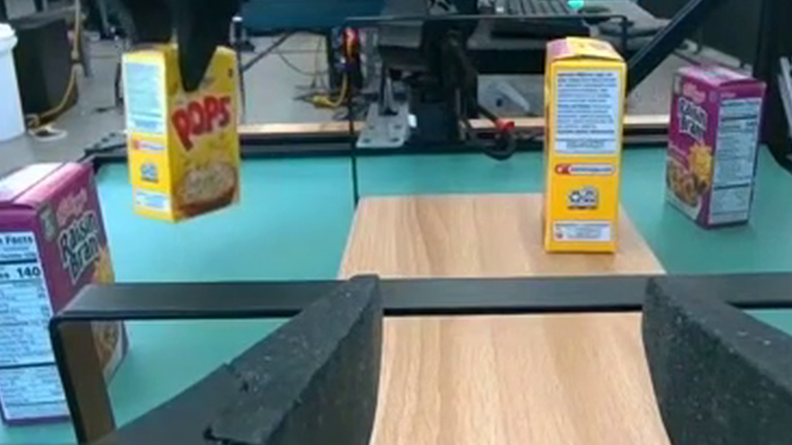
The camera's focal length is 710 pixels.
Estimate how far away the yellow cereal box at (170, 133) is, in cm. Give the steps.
Real span ≈ 8.2 cm
Opposite edges: (126, 133), (237, 133)
Apparent span = 237 - 126 = 111 px
Depth = focal length · real span / apparent span = 710 · 8.2 / 111 = 52.5 cm
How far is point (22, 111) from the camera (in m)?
3.660
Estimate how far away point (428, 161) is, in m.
0.761
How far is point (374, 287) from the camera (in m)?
0.100
